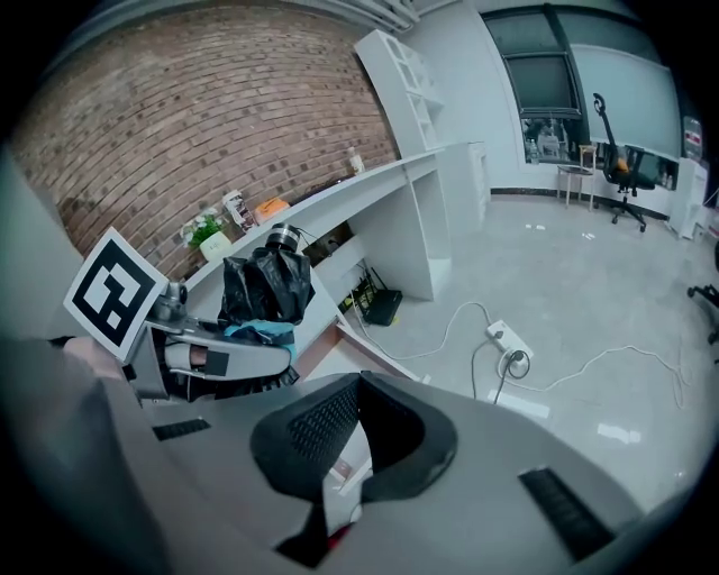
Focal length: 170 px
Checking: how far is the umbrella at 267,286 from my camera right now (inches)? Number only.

5.7

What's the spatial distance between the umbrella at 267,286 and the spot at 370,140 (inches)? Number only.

57.1

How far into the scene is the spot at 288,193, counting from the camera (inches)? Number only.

30.7

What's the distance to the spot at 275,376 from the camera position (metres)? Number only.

0.138

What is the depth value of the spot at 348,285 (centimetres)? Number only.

106.9

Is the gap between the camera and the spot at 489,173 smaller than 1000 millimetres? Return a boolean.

False

